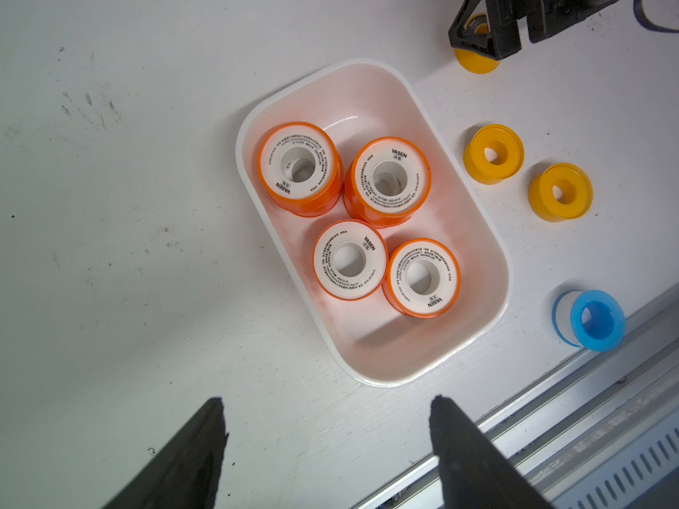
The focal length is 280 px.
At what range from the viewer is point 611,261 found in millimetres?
303

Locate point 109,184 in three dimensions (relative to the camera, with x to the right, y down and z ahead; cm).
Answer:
(-23.6, -6.7, 29.0)

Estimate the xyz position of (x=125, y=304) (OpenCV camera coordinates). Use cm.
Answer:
(-20.9, 4.6, 27.8)

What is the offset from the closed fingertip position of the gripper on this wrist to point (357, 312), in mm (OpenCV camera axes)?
(18, 4, 188)

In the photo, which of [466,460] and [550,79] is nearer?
[466,460]

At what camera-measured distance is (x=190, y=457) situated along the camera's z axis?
0.07 metres

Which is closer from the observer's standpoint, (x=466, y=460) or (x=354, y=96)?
(x=466, y=460)

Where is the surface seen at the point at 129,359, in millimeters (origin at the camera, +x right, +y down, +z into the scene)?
(-201, 94, 272)

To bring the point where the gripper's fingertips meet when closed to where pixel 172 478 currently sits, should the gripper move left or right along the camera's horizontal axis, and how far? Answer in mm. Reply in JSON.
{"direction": "left", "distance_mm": 38}

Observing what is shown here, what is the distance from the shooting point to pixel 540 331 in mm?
292

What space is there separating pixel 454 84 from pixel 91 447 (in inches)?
19.64

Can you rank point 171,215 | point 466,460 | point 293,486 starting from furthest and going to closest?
point 171,215 → point 293,486 → point 466,460

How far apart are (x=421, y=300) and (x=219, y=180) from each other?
23.2 cm

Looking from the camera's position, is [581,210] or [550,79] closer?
[581,210]

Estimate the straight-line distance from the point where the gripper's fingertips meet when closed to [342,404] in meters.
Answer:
0.20

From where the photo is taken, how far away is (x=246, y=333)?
0.28m

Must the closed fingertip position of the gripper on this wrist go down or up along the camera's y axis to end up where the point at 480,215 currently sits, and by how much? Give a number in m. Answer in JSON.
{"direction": "up", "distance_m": 0.080}

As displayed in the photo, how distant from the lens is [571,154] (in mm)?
314

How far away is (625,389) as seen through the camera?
0.954ft

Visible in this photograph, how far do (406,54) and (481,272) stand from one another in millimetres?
239

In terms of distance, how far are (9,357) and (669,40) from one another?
2.546 feet

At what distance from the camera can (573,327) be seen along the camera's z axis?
10.71 inches

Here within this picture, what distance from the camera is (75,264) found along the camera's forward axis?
0.919 feet

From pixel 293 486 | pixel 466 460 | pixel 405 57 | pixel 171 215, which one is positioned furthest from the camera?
pixel 405 57

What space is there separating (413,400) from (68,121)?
444 millimetres

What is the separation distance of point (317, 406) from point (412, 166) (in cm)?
22.8

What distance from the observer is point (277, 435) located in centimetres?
27.1
